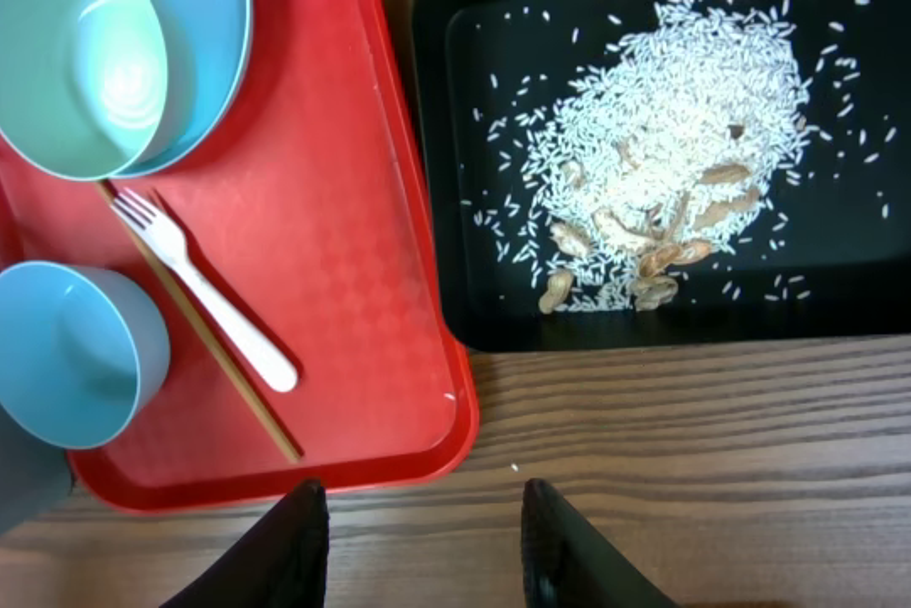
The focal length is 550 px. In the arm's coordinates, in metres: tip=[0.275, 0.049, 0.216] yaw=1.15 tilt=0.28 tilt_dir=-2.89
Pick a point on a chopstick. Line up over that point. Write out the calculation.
Chopstick: pixel (216, 347)
Going straight down, the gripper lands at: (496, 284)
Gap right in the image ≈ -0.177 m
Gap up in the image ≈ -0.047 m
Image right, in the arm's axes = (cos(yaw), sin(yaw)) = (cos(1.15), sin(1.15)) = (0.408, 0.913)
Image up, in the arm's axes = (-sin(yaw), cos(yaw)) = (-0.913, 0.408)
Move = gap right × image right + gap up × image up = -0.177 × (0.408, 0.913) + (-0.047) × (-0.913, 0.408) = (-0.029, -0.181) m
Target = tip + move = (0.275, 0.049) + (-0.029, -0.181) = (0.246, -0.132) m
Distance to move = √((-0.029)² + (-0.181)²) = 0.183 m
Lined up already (within 0.02 m)? 0.183 ≥ 0.02, so no
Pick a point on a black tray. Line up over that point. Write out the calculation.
Black tray: pixel (884, 267)
Going straight down, the gripper lands at: (496, 284)
Gap right in the image ≈ 0.190 m
Gap up in the image ≈ 0.016 m
Image right, in the arm's axes = (cos(yaw), sin(yaw)) = (cos(1.15), sin(1.15)) = (0.408, 0.913)
Image up, in the arm's axes = (-sin(yaw), cos(yaw)) = (-0.913, 0.408)
Move = gap right × image right + gap up × image up = 0.190 × (0.408, 0.913) + 0.016 × (-0.913, 0.408) = (0.063, 0.180) m
Target = tip + move = (0.275, 0.049) + (0.063, 0.180) = (0.338, 0.229) m
Distance to move = √(0.063² + 0.180²) = 0.191 m
Lined up already (within 0.02 m)? 0.191 ≥ 0.02, so no
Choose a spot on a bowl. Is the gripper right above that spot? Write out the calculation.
Bowl: pixel (70, 328)
Going straight down, the gripper lands at: (496, 284)
Gap right in the image ≈ -0.290 m
Gap up in the image ≈ -0.041 m
Image right, in the arm's axes = (cos(yaw), sin(yaw)) = (cos(1.15), sin(1.15)) = (0.408, 0.913)
Image up, in the arm's axes = (-sin(yaw), cos(yaw)) = (-0.913, 0.408)
Move = gap right × image right + gap up × image up = -0.290 × (0.408, 0.913) + (-0.041) × (-0.913, 0.408) = (-0.081, -0.281) m
Target = tip + move = (0.275, 0.049) + (-0.081, -0.281) = (0.194, -0.232) m
Distance to move = √((-0.081)² + (-0.281)²) = 0.292 m
Lined up (within 0.02 m)? 0.292 ≥ 0.02, so no
